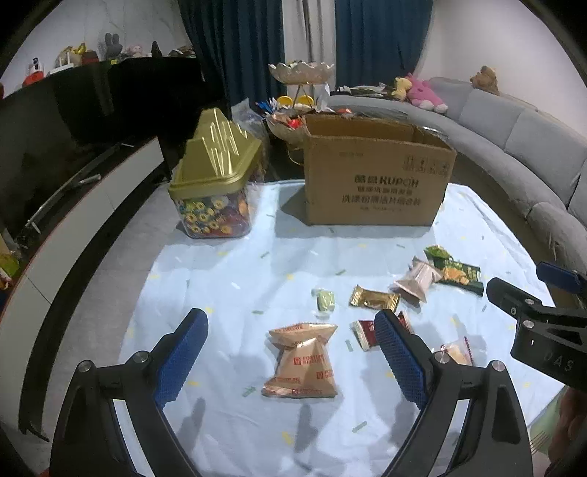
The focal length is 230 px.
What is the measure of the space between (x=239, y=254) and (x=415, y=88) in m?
2.64

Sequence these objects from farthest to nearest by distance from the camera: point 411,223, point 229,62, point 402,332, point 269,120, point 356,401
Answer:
point 229,62
point 269,120
point 411,223
point 356,401
point 402,332

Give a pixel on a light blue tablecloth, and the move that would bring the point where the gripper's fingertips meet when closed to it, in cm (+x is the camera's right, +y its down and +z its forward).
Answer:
[228, 279], offset (-8.4, 0.5, 16.2)

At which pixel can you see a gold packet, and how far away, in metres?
(374, 298), 0.249 metres

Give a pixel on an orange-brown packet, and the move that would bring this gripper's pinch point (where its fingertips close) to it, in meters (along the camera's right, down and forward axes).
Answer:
(303, 361), offset (0.011, 0.062, 0.047)

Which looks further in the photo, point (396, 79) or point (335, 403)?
point (396, 79)

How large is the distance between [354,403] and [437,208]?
325 millimetres

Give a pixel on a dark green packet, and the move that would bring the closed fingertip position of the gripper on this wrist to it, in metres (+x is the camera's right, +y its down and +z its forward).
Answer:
(455,273), offset (0.236, 0.000, 0.130)

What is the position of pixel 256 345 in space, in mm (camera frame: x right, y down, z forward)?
(-37, 102, 224)

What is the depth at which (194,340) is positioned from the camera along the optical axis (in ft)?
0.29

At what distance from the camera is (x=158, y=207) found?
1.26 meters

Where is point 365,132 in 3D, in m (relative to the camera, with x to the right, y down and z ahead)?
(0.141, -0.223, 0.373)

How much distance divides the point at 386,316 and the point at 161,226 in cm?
127.9

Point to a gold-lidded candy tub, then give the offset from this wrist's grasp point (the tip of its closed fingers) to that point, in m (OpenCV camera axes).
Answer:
(217, 184), offset (-0.101, -0.124, 0.157)

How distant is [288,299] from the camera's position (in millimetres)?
266

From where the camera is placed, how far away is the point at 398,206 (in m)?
0.33

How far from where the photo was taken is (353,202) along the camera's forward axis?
327mm

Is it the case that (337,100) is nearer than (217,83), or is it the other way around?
(337,100)

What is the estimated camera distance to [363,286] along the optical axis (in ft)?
0.90

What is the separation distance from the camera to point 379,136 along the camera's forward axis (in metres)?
0.37

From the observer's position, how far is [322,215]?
35.0 centimetres

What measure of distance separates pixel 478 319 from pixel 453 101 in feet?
7.94
